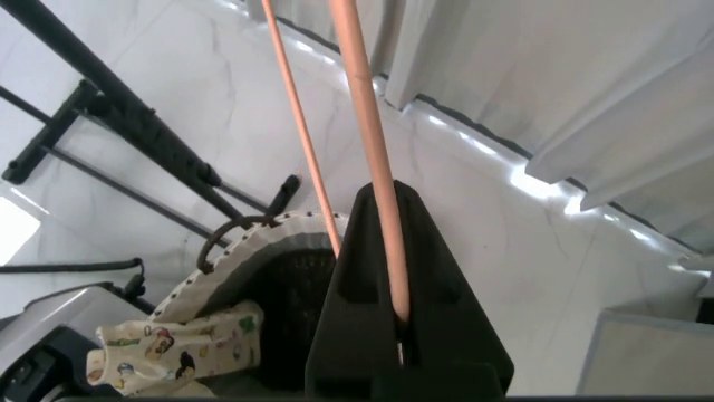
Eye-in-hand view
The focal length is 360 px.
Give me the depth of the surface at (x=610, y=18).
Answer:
about 665 millimetres
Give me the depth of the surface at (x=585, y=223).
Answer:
about 1116 millimetres
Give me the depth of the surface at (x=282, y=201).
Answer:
about 1068 millimetres
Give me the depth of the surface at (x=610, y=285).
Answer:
about 1077 millimetres
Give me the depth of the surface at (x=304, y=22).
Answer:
about 1188 millimetres
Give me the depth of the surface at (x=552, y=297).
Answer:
about 1063 millimetres
